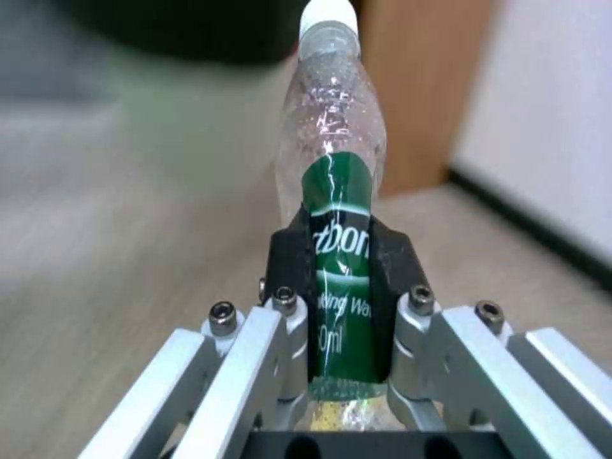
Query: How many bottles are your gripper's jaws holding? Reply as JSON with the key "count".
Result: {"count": 1}
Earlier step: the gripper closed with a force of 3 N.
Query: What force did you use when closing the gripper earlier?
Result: I closed the gripper with a force of 3 N.
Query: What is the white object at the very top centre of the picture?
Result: A bottle cap
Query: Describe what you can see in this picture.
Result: A gripper with silver arms and black fingertips is holding a clear plastic bottle with a green label and a white cap, above a blurry floor with a white wall to the right.
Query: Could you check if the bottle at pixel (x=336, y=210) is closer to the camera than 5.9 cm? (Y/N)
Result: N
